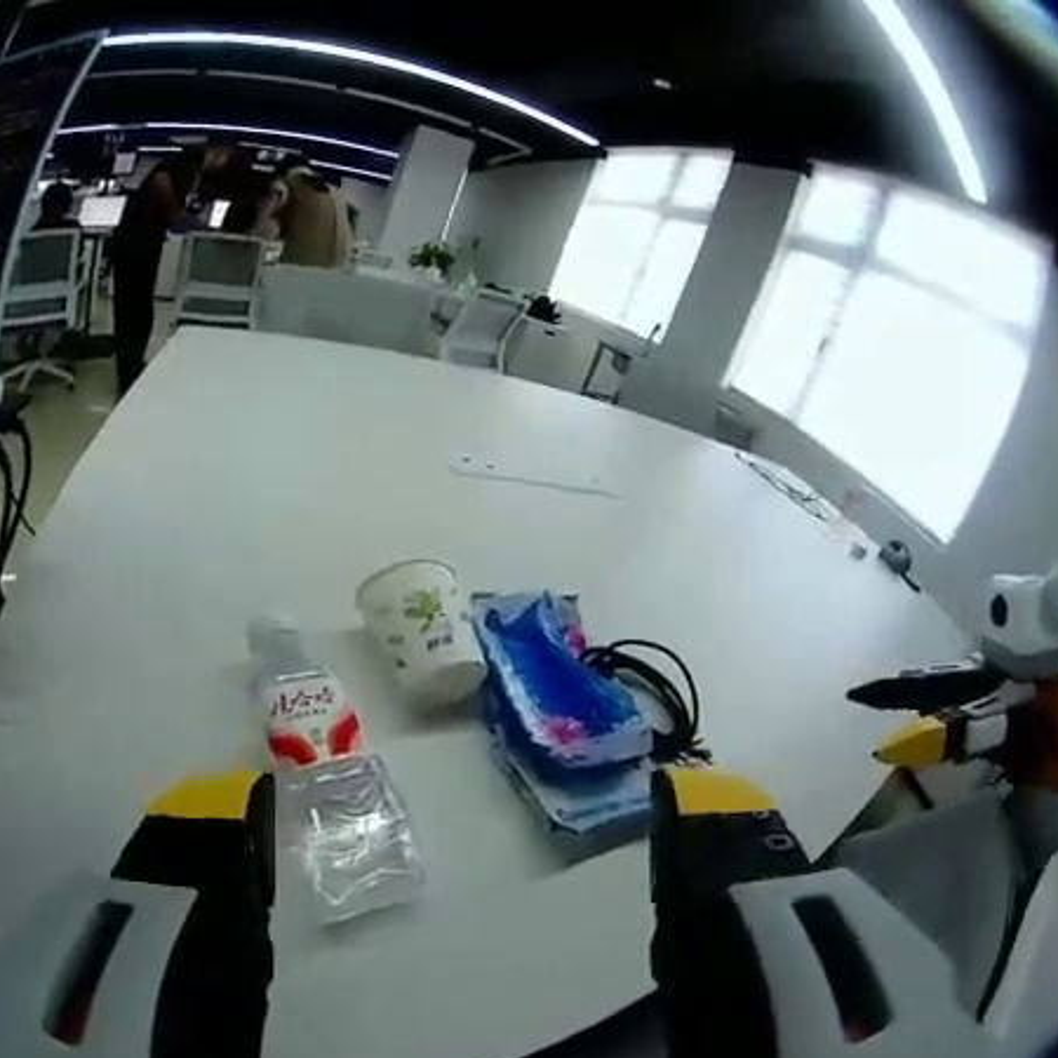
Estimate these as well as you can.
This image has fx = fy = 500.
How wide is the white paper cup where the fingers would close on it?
Looks like 5.8 cm.
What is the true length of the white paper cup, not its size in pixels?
9.4 cm, roughly.
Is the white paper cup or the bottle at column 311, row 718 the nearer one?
The bottle is closer to the camera.
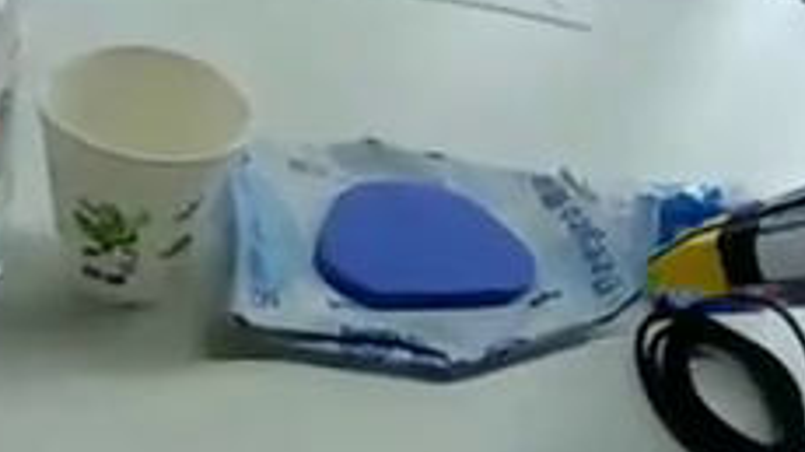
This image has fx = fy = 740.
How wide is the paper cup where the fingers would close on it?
Looks like 6.1 cm.
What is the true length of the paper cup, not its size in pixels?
9.3 cm, roughly.
